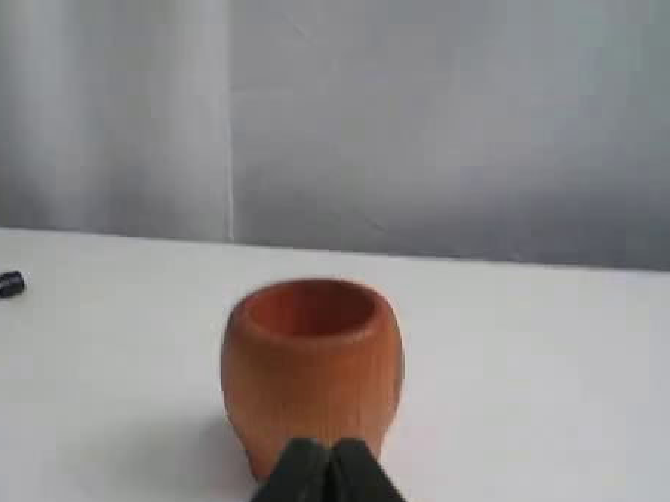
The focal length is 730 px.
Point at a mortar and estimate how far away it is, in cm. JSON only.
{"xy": [310, 363], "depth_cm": 36.5}
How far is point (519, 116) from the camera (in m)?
0.770
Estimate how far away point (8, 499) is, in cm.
42.7
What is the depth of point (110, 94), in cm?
80.9
